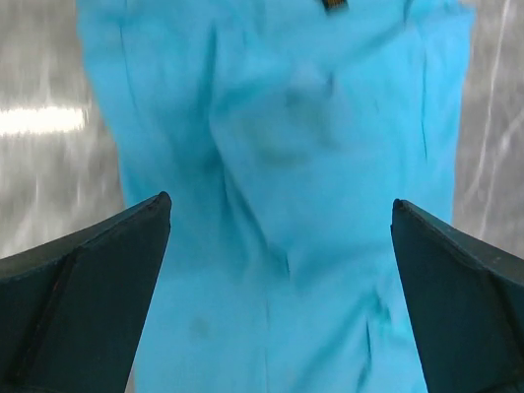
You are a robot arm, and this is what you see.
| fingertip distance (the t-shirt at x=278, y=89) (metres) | 0.12 |
